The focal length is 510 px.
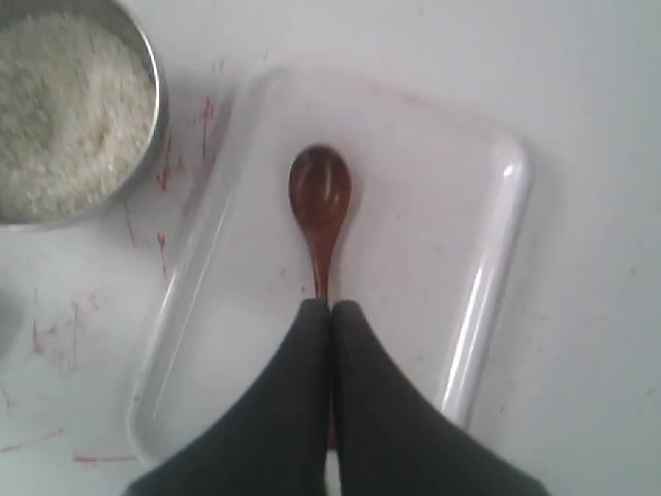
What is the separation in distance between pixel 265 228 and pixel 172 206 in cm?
6.7

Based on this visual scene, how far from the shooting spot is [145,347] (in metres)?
0.334

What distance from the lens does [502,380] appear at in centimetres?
32.9

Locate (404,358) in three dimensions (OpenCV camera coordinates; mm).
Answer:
(49, 87, 332)

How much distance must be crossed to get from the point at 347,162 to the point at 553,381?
19.7 centimetres

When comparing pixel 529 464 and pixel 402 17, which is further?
pixel 402 17

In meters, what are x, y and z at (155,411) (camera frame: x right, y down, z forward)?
(-0.110, 0.118, 0.325)

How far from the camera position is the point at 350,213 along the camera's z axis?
0.353 metres

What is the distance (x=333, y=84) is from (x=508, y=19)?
0.141 meters

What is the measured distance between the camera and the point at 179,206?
1.163 feet

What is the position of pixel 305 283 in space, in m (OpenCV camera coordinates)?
(-0.016, 0.040, 0.342)

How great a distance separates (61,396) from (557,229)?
34.4cm

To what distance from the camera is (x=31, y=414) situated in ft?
1.066

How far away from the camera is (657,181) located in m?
0.358

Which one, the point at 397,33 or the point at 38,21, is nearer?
the point at 38,21

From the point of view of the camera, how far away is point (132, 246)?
13.74 inches

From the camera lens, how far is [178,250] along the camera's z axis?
0.348 m

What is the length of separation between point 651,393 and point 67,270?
388 mm

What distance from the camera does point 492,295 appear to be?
1.121ft

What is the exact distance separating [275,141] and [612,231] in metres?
0.242
